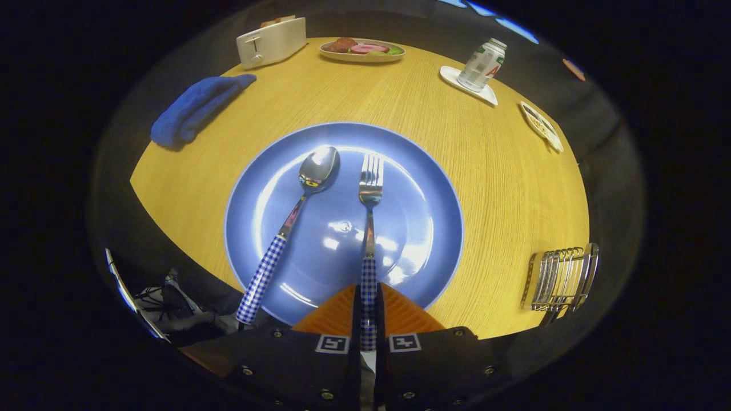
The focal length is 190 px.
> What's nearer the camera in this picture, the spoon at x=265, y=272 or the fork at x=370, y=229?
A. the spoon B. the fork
A
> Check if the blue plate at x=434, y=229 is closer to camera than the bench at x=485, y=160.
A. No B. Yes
B
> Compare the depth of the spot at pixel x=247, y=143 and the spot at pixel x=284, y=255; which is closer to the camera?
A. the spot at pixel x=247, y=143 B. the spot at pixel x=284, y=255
B
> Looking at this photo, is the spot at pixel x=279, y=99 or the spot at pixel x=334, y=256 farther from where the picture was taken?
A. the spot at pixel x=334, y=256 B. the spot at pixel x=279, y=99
B
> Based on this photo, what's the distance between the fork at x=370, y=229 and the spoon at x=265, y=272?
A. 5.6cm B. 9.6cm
B
